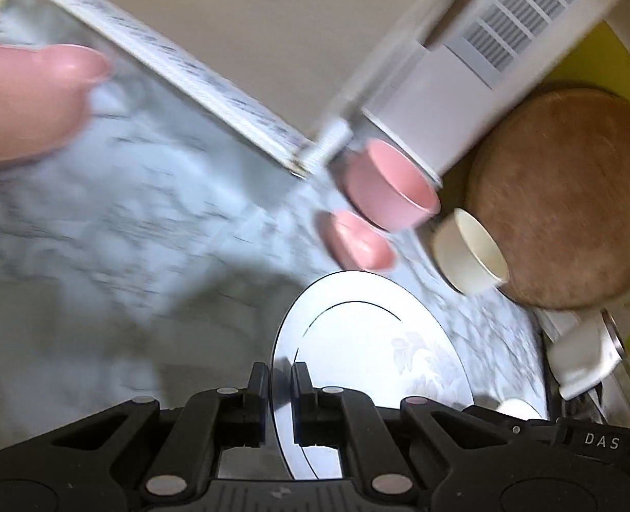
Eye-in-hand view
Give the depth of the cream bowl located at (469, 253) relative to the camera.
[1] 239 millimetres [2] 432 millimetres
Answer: [2]
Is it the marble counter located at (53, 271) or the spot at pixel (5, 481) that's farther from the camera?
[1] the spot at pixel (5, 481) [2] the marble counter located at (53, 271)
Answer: [2]
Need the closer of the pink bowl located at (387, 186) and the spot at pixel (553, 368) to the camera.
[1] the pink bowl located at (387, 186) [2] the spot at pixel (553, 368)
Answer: [1]
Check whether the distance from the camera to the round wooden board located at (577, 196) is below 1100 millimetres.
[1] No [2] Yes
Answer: [2]
